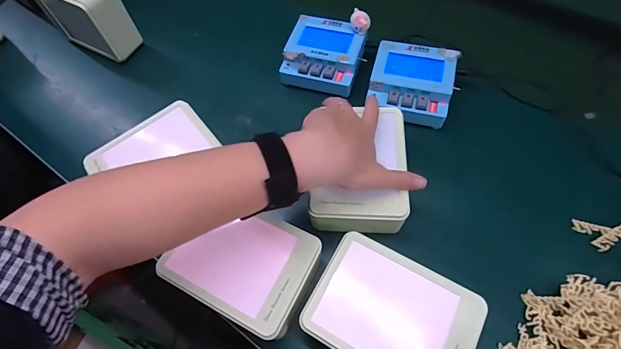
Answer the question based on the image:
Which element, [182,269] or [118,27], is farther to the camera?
[118,27]

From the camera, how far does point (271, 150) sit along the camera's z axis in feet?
1.001

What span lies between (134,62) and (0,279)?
1.513 feet

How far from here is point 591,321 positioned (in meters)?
0.326

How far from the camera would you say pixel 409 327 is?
312 mm

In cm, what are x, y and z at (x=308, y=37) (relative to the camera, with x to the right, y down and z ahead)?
(-0.3, -19.2, 49.1)

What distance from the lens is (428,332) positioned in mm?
307

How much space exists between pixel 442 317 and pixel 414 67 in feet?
0.989

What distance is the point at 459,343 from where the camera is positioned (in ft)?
0.969

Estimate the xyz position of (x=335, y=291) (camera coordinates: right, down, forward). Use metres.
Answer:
(0.023, 0.110, 0.327)

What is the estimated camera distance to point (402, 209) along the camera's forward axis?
356 millimetres

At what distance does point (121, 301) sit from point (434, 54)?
3.577 ft

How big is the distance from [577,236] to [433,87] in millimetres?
226

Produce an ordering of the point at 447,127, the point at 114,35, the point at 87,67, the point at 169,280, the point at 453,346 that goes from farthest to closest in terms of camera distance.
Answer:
the point at 87,67 → the point at 114,35 → the point at 447,127 → the point at 169,280 → the point at 453,346

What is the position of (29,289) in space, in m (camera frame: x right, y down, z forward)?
(-0.155, 0.064, 0.191)

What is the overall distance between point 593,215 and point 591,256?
1.83 inches

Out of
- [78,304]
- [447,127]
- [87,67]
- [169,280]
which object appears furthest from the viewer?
[87,67]

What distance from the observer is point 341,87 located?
1.542ft

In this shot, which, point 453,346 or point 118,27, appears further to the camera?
point 118,27

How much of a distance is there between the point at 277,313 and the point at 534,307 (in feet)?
0.825

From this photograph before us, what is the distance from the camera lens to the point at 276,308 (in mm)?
318

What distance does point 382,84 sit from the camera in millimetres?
444

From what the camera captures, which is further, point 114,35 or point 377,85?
point 114,35
